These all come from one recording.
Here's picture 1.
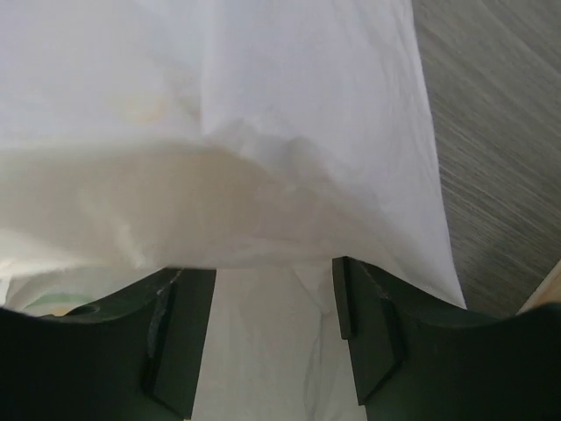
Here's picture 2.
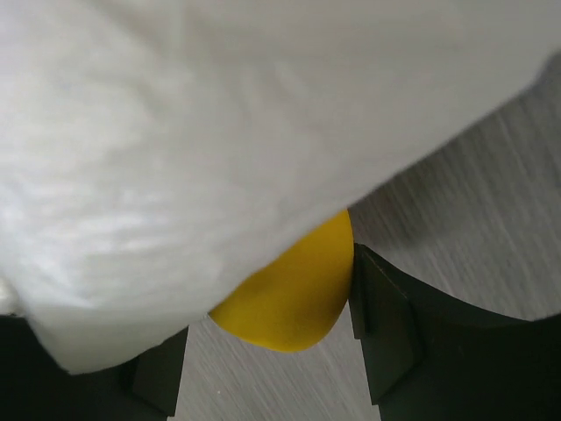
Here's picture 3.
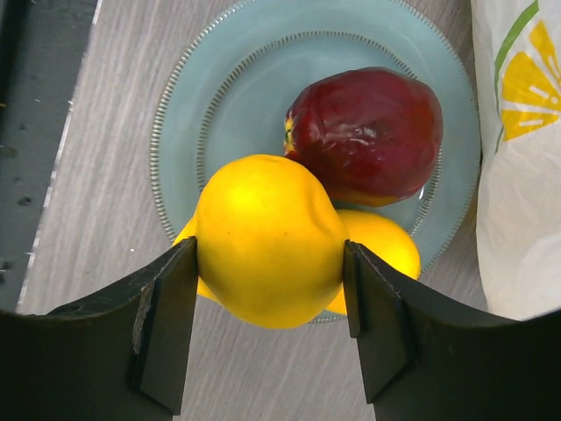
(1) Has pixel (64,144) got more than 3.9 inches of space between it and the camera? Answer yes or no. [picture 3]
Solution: Yes
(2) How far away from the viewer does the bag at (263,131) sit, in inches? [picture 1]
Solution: 7.5 inches
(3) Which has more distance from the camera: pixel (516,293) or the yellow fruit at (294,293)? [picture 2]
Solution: Pixel (516,293)
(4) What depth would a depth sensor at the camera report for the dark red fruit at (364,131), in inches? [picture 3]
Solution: 6.5 inches
